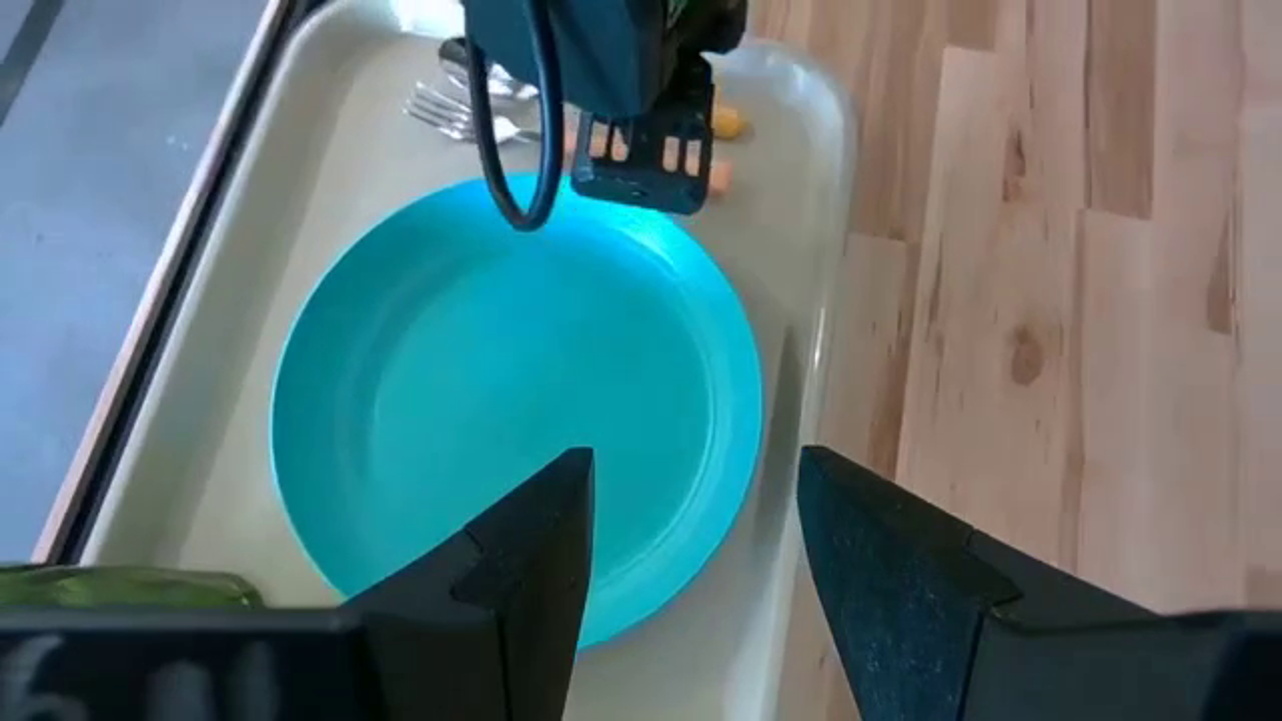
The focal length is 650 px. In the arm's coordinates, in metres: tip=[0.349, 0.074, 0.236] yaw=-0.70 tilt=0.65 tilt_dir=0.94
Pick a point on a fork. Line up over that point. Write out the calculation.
Fork: at (433, 109)
Spot straight below the gripper: (691, 535)
Gap right in the image: about -0.158 m
Gap up in the image: about 0.263 m
Image right, in the arm's axes = (cos(yaw), sin(yaw)) = (cos(-0.70), sin(-0.70)) = (0.765, -0.644)
Image up, in the arm's axes = (-sin(yaw), cos(yaw)) = (0.644, 0.765)
Move = gap right * image right + gap up * image up = -0.158 * (0.765, -0.644) + 0.263 * (0.644, 0.765) = (0.049, 0.303) m
New position = tip + move = (0.349, 0.074) + (0.049, 0.303) = (0.398, 0.377) m
Length of the move = sqrt(0.049^2 + 0.303^2) = 0.307 m
Lined up to begin with (within 0.02 m)? 0.307 >= 0.02, so no
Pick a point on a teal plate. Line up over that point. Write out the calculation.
Teal plate: at (495, 347)
Spot straight below the gripper: (691, 535)
Gap right in the image: about -0.108 m
Gap up in the image: about 0.103 m
Image right, in the arm's axes = (cos(yaw), sin(yaw)) = (cos(-0.70), sin(-0.70)) = (0.765, -0.644)
Image up, in the arm's axes = (-sin(yaw), cos(yaw)) = (0.644, 0.765)
Move = gap right * image right + gap up * image up = -0.108 * (0.765, -0.644) + 0.103 * (0.644, 0.765) = (-0.016, 0.148) m
New position = tip + move = (0.349, 0.074) + (-0.016, 0.148) = (0.333, 0.222) m
Length of the move = sqrt((-0.016)^2 + 0.148^2) = 0.149 m
Lined up to begin with (within 0.02 m)? 0.149 >= 0.02, so no
